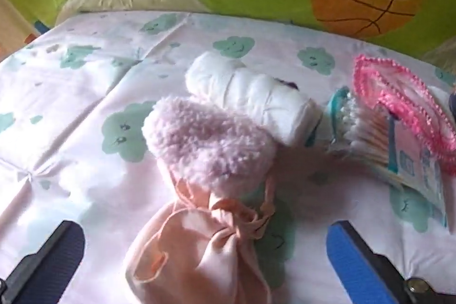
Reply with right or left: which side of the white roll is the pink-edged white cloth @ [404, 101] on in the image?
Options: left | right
right
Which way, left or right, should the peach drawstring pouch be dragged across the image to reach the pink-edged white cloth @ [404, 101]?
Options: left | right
right
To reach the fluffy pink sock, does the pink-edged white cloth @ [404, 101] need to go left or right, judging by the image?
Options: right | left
left
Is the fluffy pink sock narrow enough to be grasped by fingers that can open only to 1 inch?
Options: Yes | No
No
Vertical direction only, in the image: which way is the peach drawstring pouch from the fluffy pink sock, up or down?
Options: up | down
down
